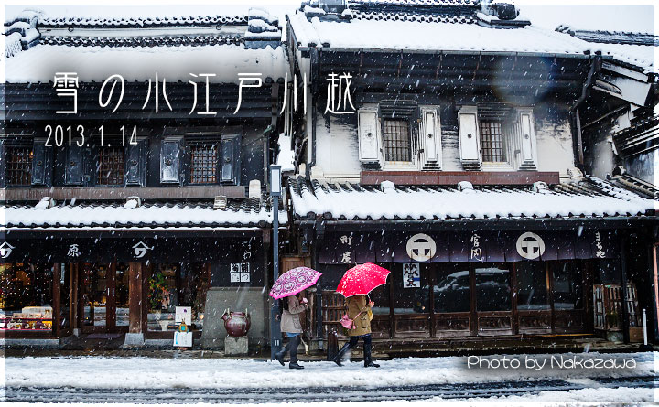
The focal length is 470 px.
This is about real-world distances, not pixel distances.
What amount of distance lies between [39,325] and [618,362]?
15.6 metres

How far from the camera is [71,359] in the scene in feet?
38.0

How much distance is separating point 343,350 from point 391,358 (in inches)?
67.2

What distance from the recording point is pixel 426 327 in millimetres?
13156

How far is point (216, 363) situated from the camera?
36.5ft

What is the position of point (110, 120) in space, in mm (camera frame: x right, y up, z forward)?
(-6721, 2554, 14320)

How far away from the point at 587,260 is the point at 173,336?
12.6m

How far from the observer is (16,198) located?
14133 mm

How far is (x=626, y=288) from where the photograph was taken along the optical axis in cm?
1284

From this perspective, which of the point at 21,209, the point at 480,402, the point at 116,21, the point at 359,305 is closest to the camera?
the point at 480,402

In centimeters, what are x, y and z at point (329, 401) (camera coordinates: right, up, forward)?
(1, -348, 819)

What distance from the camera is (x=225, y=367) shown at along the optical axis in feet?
34.8

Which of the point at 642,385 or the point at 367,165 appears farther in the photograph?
the point at 367,165

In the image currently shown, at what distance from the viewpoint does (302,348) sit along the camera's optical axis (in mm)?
12570

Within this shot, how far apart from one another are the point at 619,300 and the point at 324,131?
9.54 m

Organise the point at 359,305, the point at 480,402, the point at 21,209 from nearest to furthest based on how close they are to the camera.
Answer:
the point at 480,402, the point at 359,305, the point at 21,209

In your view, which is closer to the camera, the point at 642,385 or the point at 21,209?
the point at 642,385

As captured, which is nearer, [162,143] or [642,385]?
[642,385]

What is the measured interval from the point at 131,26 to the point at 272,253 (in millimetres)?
11739

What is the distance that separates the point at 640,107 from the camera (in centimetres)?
1348

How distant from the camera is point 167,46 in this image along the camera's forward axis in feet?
55.2

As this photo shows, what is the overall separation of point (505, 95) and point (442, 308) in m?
6.79

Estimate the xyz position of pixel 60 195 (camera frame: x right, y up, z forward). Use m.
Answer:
(-8.09, 0.25, 14.07)
